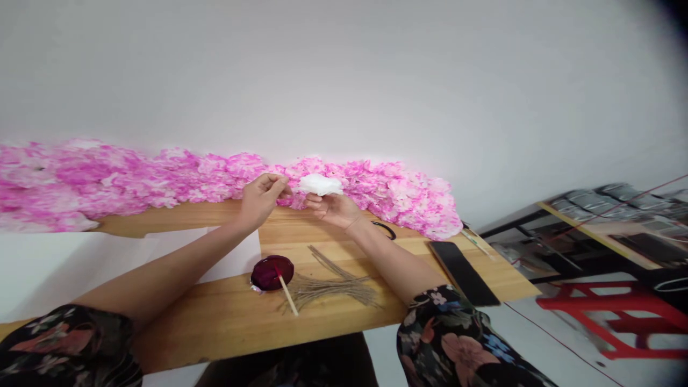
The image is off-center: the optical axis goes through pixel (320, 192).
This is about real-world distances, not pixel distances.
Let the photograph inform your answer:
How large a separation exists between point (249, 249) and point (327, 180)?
0.761 ft

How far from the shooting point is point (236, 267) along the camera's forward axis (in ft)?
0.969

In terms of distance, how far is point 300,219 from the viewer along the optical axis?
0.412 metres

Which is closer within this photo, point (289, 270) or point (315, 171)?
point (289, 270)

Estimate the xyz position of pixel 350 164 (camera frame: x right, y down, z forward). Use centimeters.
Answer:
(7.1, -8.9, 40.4)

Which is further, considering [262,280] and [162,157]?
[162,157]

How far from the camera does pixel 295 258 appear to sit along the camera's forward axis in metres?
0.330

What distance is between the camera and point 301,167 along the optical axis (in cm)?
39.9

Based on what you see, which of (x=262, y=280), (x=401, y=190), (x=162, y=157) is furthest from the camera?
(x=401, y=190)

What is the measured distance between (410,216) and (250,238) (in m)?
0.391

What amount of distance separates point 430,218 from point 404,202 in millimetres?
81

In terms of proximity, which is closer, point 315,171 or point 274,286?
point 274,286

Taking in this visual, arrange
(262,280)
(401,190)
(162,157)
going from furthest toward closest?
1. (401,190)
2. (162,157)
3. (262,280)

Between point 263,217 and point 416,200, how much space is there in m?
0.382

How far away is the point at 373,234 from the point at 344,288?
0.131 meters

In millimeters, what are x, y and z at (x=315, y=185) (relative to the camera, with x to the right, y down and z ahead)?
(-9, -15, 263)

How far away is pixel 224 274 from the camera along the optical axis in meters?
0.283

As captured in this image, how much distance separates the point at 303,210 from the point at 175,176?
0.938ft

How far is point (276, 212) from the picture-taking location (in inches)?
16.30

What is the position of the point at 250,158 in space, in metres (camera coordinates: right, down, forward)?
(-0.151, -0.098, 0.363)

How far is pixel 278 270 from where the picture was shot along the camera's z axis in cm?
28.0

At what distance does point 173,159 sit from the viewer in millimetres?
324

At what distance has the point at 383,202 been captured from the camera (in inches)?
18.54
